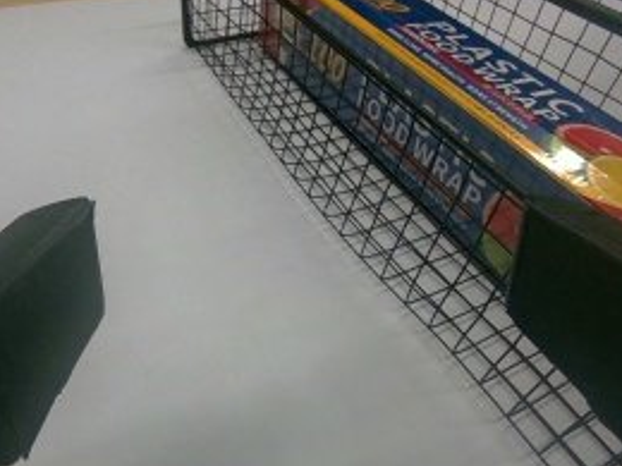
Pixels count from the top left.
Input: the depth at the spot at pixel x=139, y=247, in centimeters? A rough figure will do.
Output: 21 centimeters
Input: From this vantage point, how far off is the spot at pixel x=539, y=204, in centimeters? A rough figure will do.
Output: 10 centimeters
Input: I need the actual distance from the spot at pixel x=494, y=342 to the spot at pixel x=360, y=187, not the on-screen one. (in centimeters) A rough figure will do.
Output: 10 centimeters
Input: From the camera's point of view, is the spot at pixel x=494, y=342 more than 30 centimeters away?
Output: No
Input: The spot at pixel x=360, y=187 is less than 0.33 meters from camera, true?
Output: Yes
